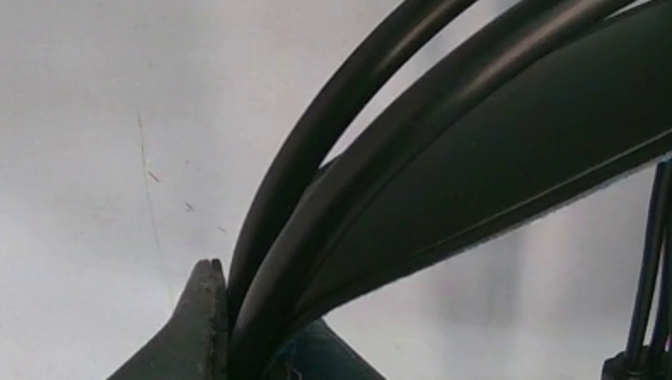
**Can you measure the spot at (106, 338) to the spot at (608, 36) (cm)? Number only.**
29.6

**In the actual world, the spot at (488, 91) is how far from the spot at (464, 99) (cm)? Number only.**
0.3

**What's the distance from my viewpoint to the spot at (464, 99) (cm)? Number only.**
8.5

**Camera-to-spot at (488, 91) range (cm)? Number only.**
8.5

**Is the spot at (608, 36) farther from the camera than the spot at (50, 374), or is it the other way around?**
spot at (50, 374)

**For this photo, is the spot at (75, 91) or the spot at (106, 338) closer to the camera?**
spot at (75, 91)

